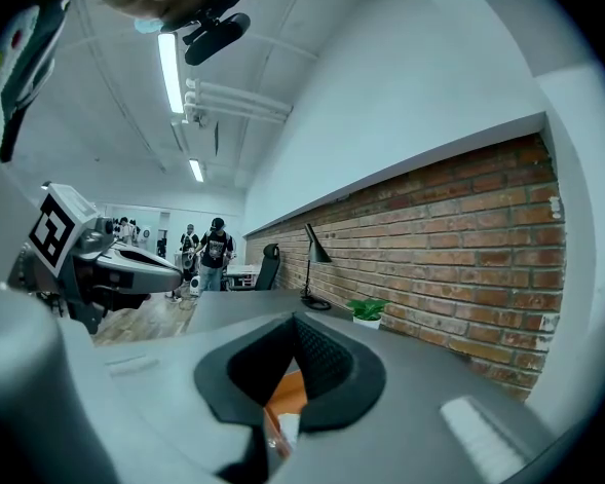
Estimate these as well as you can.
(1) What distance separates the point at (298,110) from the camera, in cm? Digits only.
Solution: 140.1
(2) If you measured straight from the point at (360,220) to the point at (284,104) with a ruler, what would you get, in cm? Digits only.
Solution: 182.7
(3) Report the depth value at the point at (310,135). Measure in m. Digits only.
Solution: 1.129
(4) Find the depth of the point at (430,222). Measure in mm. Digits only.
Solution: 516
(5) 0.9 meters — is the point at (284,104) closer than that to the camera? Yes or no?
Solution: no
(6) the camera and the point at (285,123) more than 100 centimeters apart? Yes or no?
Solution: yes
